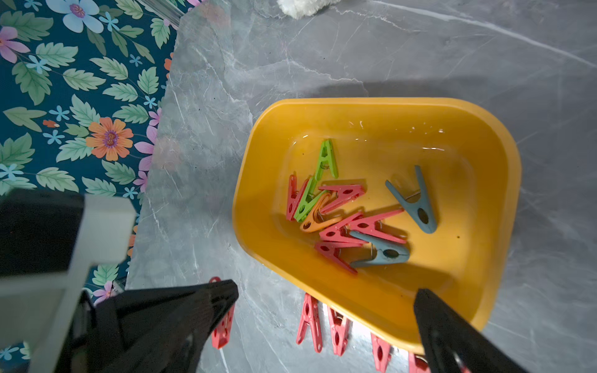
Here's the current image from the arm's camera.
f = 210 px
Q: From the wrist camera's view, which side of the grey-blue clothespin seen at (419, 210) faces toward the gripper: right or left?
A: left
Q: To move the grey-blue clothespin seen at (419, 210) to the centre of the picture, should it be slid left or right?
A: left
